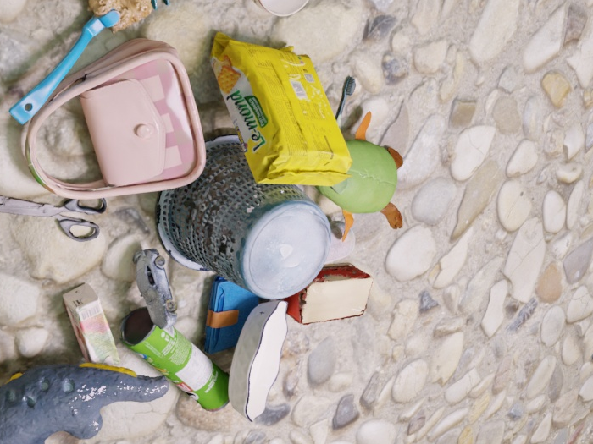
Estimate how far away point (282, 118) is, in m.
1.061
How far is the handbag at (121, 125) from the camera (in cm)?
102.1
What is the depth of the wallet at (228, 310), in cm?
129.3
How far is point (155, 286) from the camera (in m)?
1.112
